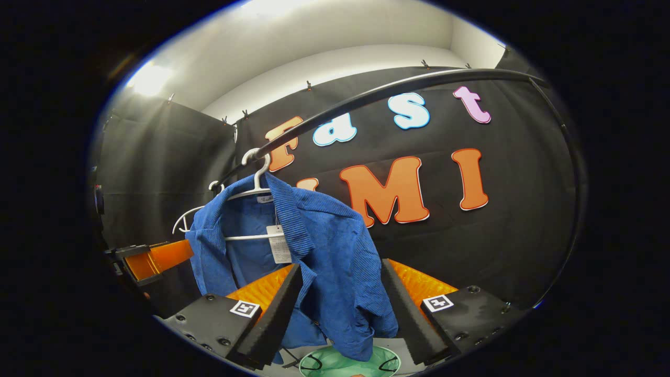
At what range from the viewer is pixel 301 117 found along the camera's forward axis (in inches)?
36.25

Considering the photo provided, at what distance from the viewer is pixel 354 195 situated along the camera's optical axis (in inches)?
29.45

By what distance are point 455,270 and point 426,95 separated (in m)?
1.077

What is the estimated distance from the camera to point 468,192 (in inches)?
23.34

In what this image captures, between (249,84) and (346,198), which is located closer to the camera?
(346,198)

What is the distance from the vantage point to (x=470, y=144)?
61.4cm

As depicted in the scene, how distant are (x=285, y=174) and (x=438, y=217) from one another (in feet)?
2.608

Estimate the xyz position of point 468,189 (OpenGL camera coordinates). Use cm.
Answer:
(60.1, 1.7, -59.5)

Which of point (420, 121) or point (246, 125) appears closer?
point (420, 121)

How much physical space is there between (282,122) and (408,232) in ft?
3.286

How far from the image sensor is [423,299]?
0.071 meters

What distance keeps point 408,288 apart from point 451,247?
73.3cm

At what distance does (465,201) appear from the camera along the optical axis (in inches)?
23.41

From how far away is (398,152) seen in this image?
0.718m

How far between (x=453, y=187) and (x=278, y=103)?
123.5 centimetres

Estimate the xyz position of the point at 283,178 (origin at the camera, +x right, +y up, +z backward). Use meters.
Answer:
(-0.286, 0.088, -0.880)

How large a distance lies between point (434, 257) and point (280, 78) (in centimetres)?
182.3

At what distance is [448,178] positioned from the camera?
631 millimetres

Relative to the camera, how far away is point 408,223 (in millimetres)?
670

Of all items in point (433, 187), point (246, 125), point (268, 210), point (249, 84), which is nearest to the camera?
point (268, 210)

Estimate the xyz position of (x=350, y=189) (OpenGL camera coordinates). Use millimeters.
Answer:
(67, 15, -756)

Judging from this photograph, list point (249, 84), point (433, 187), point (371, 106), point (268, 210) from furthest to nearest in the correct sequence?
point (249, 84) > point (371, 106) > point (433, 187) > point (268, 210)

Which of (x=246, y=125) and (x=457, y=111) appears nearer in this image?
(x=457, y=111)
